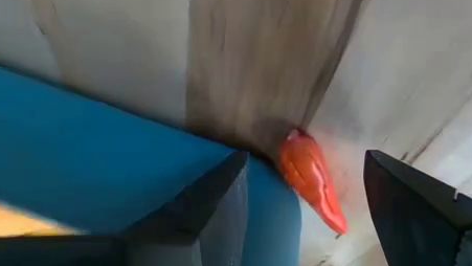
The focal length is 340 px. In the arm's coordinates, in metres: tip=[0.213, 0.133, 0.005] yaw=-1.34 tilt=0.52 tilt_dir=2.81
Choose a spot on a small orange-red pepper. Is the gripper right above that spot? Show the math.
Small orange-red pepper: pixel (311, 178)
Spot straight below the gripper: (319, 145)
Gap right in the picture ≈ 0.000 m
Gap up in the picture ≈ -0.011 m
Picture right, in the arm's axes = (cos(yaw), sin(yaw)) = (cos(-1.34), sin(-1.34)) = (0.229, -0.973)
Picture up, in the arm's axes = (-sin(yaw), cos(yaw)) = (0.973, 0.229)
Move = gap right * picture right + gap up * picture up = 0.000 * (0.229, -0.973) + (-0.011) * (0.973, 0.229) = (-0.011, -0.003) m
Goal = tip + move = (0.213, 0.133) + (-0.011, -0.003) = (0.202, 0.130) m
Length of the move = sqrt((-0.011)^2 + (-0.003)^2) = 0.011 m
Lined up (within 0.02 m)? 0.011 < 0.02, so yes
